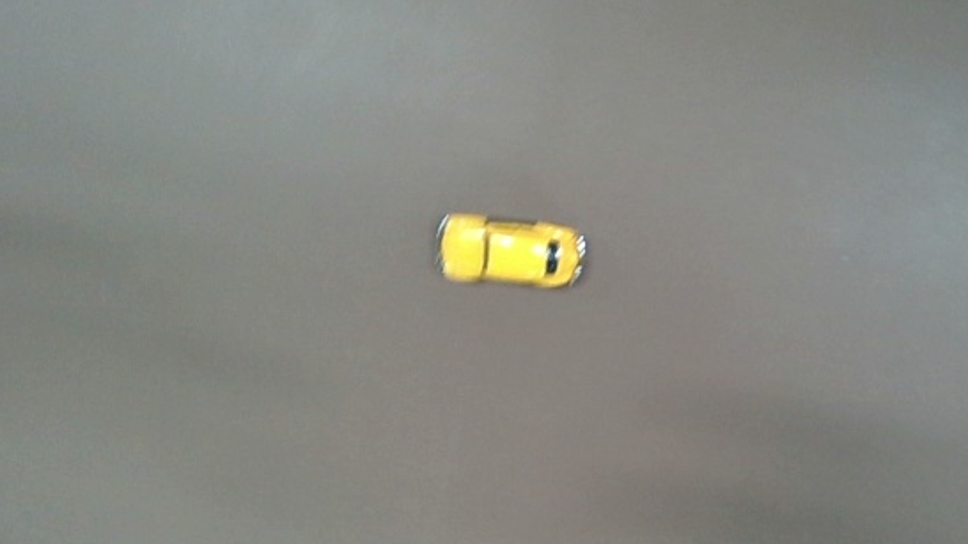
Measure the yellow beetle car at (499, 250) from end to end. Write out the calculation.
Physical span ≈ 11.0 cm
Edge pixels: (439, 246), (584, 256)
Span in the image = √((584 - 439)² + (256 - 246)²) = 145 px
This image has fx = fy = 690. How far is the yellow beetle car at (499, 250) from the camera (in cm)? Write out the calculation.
Distance = focal length · physical span / span in the image = 690 · 11.0 / 145 = 52.3 cm
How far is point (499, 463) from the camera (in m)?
0.580
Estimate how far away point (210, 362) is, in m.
0.568
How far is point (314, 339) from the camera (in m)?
0.562
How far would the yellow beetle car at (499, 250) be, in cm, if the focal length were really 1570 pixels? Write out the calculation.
Distance = focal length · physical span / span in the image = 1570 · 11.0 / 145 = 119.1 cm
